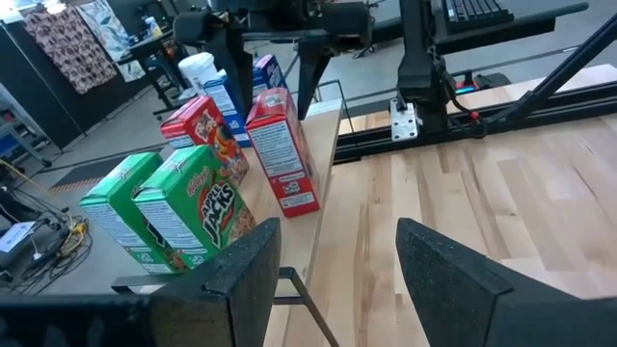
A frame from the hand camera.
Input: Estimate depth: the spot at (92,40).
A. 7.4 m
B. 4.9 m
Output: B
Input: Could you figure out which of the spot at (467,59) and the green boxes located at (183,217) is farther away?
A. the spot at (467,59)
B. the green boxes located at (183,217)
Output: A
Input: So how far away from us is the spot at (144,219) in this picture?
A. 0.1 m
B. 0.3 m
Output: B
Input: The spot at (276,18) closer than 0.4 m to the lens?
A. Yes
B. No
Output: A
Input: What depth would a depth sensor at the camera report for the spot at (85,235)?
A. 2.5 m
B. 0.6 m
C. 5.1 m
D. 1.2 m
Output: A
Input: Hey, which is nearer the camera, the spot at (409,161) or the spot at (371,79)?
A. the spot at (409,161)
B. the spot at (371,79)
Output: A
